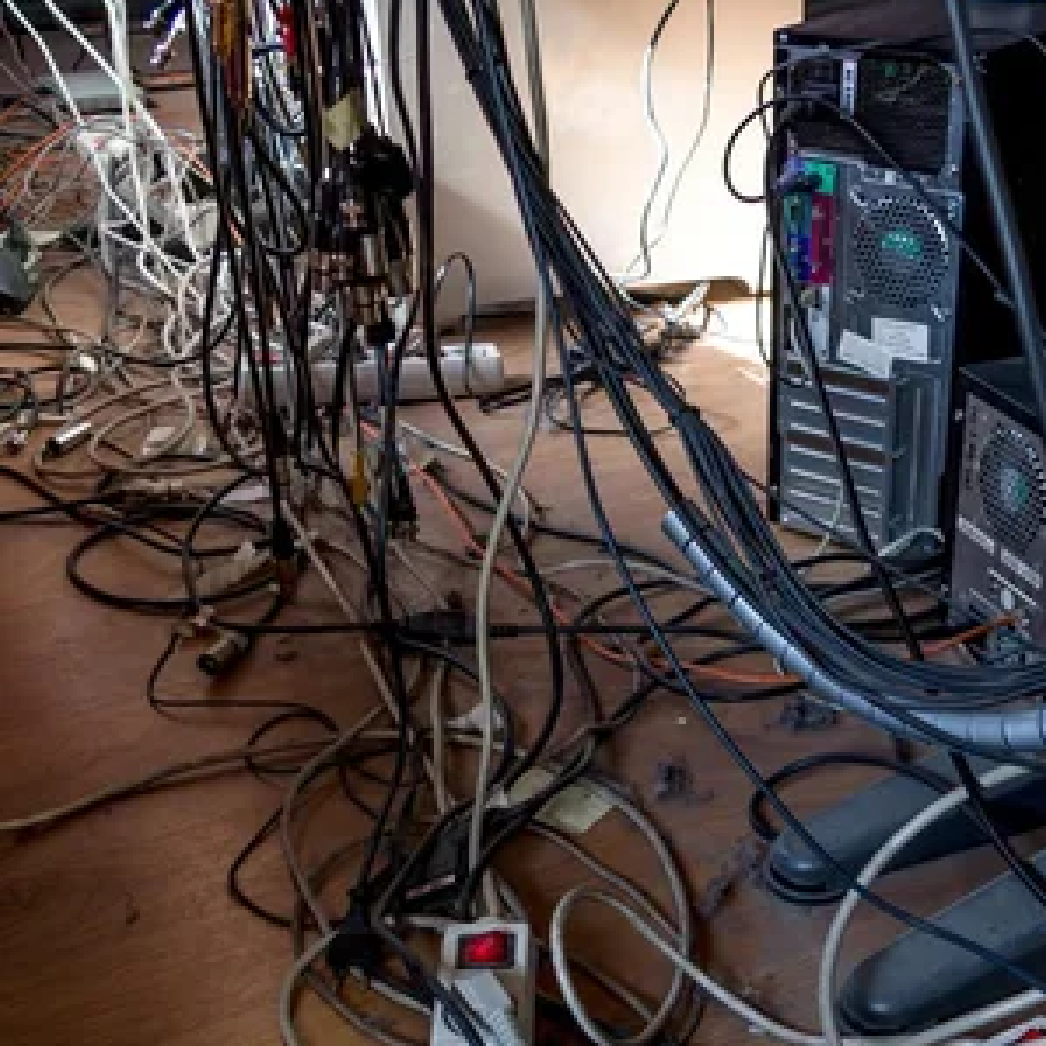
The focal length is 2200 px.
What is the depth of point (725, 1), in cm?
224.0
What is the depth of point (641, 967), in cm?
128.6
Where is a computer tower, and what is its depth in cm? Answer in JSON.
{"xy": [911, 250], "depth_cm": 163.9}
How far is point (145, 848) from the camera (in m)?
1.407
